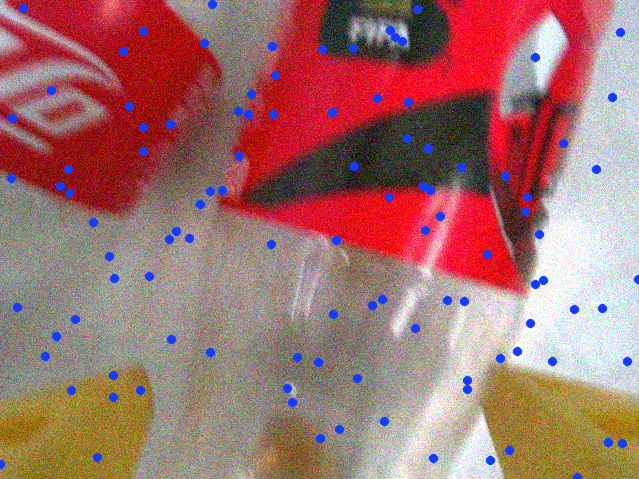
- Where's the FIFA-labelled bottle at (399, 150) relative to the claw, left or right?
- right
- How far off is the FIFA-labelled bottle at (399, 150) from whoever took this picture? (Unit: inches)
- approximately 2.3 in
